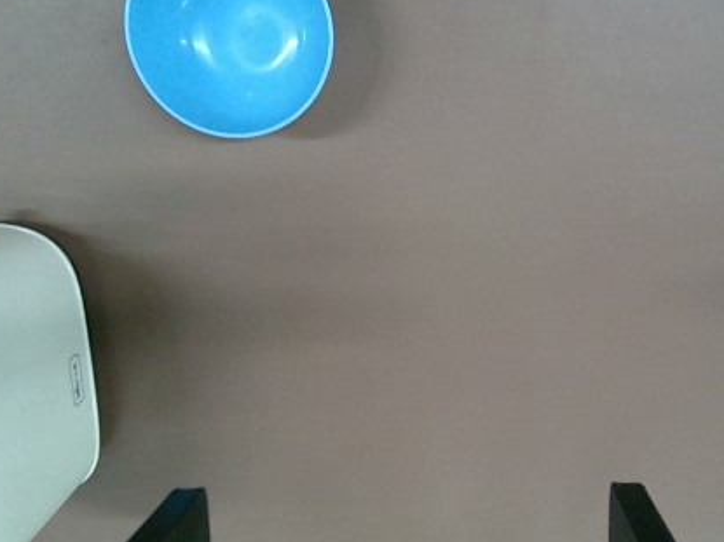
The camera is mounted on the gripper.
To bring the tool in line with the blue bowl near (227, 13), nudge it left.
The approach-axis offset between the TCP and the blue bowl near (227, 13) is 33.3 centimeters.
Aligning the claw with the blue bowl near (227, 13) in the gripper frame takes 15.2 centimeters left and 19.7 centimeters up.
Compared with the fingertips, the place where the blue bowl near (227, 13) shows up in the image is higher.
